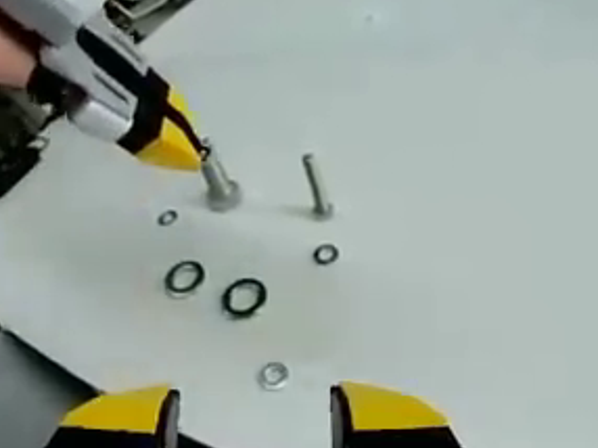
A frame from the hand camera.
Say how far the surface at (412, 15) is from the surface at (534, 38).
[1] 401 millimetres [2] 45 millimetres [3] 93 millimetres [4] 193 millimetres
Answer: [4]
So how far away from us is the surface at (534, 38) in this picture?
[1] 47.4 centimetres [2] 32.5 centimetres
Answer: [1]
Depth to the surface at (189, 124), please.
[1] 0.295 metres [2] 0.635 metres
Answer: [1]
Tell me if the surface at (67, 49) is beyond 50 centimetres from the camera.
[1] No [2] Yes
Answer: [1]
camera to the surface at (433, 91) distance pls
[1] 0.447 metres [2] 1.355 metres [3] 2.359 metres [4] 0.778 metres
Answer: [1]
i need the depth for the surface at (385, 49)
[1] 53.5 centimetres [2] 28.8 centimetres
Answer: [1]
